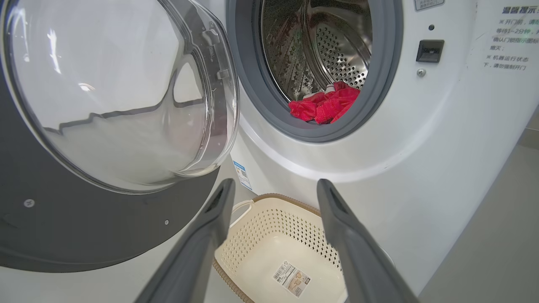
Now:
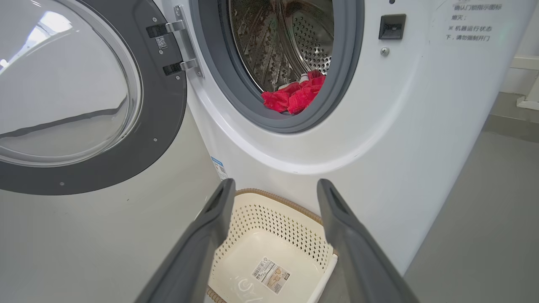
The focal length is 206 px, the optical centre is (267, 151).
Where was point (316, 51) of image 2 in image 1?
[339, 61]
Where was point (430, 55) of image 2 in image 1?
[467, 79]
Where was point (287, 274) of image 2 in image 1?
[307, 279]
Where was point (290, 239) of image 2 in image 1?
[311, 244]
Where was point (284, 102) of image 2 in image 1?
[310, 111]
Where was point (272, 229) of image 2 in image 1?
[292, 233]
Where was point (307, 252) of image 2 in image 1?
[327, 258]
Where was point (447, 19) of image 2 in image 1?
[486, 48]
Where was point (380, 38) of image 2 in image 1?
[418, 60]
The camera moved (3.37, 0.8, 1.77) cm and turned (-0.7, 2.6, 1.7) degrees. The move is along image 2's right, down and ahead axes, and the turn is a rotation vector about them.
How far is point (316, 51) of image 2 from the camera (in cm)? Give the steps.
Same point in image 1: (339, 61)
Lens distortion: small
With the camera's turn undone = (339, 61) rotated by (0.7, -2.6, -1.7) degrees = (326, 57)
Shift in x = 326 - 316 = 10 px
Pixels from centre = 326 - 267 = 59 px
Depth = (focal length * move right - pixels from centre * move ahead) / shift = (206 * 3.37 - 59 * 1.77) / 10 = (694.22 - 104.43) / 10 = 589.79 / 10 = 59.0 cm
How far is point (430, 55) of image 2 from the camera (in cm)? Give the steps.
Same point in image 1: (467, 79)
Lens distortion: too large to triangulate
Depth ≈ 16.5 cm
